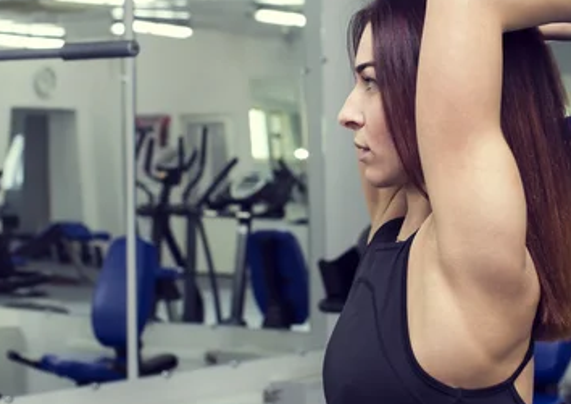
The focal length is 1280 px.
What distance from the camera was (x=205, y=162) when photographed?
4.21 m

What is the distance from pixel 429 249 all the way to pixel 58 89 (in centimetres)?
284

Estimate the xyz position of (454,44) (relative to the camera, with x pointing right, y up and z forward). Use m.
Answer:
(0.16, 0.15, 1.21)

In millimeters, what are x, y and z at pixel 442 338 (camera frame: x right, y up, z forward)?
(153, -133, 1248)

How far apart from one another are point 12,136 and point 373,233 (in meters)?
2.43

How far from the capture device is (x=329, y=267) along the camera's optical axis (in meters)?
4.05

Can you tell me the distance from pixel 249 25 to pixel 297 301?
3.15ft

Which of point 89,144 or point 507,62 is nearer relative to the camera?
point 507,62

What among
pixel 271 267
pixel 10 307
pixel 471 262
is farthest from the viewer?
pixel 271 267

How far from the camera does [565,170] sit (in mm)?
1296

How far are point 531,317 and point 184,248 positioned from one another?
289cm

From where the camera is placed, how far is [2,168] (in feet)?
12.1

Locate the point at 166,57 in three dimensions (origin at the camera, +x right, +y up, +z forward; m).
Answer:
(-0.37, 0.45, 4.00)

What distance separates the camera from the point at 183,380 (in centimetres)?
404

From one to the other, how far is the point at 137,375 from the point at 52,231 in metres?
0.51

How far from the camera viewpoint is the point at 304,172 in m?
4.43

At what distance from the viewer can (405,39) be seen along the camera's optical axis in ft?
4.23

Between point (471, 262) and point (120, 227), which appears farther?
point (120, 227)

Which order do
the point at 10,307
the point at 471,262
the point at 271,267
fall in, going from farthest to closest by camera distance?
the point at 271,267, the point at 10,307, the point at 471,262

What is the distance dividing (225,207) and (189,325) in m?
0.42

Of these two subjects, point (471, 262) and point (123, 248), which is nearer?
point (471, 262)

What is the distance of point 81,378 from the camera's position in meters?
3.76

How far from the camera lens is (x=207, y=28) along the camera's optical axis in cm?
418
